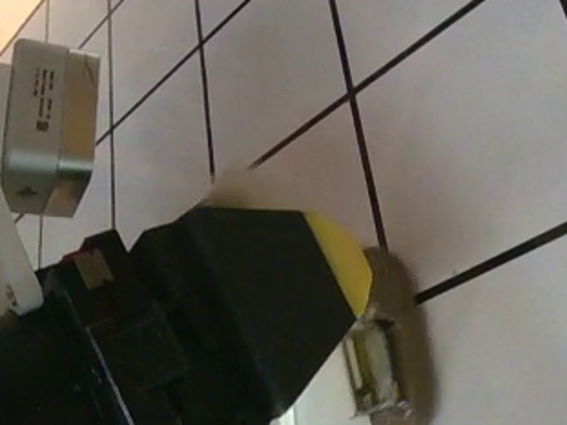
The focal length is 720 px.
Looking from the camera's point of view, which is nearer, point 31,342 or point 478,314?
point 31,342

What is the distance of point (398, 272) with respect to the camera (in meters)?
0.270

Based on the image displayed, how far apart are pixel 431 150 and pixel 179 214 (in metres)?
0.171

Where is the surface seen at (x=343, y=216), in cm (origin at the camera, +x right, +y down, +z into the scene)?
(2.6, 0.1, 30.0)

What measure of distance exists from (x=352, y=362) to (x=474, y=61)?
12.0 centimetres

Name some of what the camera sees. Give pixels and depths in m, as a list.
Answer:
- stapler (387, 349): 0.254 m

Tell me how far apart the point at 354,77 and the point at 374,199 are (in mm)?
60

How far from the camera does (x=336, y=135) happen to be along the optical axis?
314 mm

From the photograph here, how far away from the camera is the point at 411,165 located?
0.277 meters

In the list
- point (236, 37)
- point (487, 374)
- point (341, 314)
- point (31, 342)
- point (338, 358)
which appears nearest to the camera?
point (31, 342)

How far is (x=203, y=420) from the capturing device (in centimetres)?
18.4

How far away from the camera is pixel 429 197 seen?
0.874 ft

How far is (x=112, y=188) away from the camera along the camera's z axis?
465 mm

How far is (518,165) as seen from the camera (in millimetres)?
239

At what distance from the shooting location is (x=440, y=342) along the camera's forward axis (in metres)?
0.248

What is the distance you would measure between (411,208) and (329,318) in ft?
0.268

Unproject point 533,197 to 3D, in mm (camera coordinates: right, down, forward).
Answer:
(83, -5, 232)

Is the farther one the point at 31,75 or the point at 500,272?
the point at 500,272
